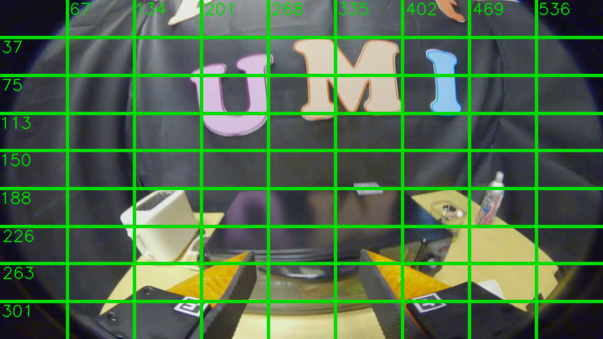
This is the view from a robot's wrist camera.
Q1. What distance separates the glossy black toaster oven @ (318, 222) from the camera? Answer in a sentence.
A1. The glossy black toaster oven @ (318, 222) sits 0.269 m from the camera.

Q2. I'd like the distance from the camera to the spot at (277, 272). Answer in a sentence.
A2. The spot at (277, 272) lies at roughly 0.189 m from the camera.

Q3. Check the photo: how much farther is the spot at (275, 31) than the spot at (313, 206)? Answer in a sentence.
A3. Seen from the camera, the spot at (275, 31) lies further off than the spot at (313, 206) by about 0.193 m.

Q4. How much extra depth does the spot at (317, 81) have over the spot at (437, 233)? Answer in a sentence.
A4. The front-to-back separation from the spot at (437, 233) back to the spot at (317, 81) is 0.372 m.

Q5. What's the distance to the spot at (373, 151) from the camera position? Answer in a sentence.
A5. In camera coordinates, the spot at (373, 151) has a depth of 0.665 m.

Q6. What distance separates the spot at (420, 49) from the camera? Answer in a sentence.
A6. The z-distance from the camera to the spot at (420, 49) is 0.531 m.

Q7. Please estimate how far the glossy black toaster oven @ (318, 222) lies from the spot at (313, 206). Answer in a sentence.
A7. distance from the glossy black toaster oven @ (318, 222) to the spot at (313, 206) is roughly 0.055 m

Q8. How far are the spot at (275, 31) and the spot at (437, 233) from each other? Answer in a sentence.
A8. A straight line from the spot at (275, 31) to the spot at (437, 233) would be 0.728 m long.

